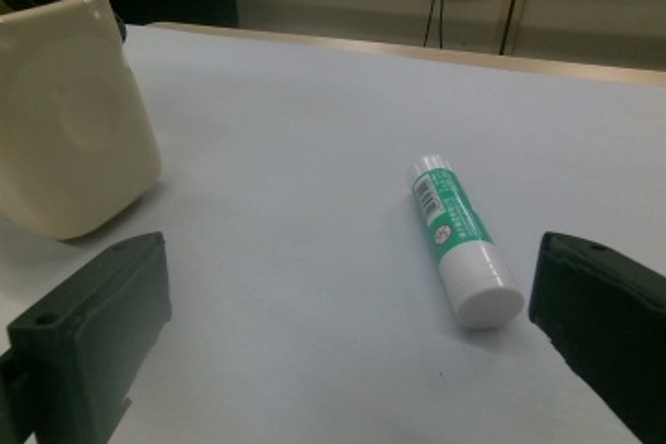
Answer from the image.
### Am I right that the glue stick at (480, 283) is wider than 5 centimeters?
no

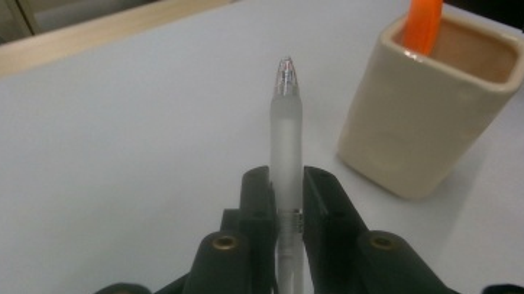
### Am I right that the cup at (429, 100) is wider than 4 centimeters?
yes

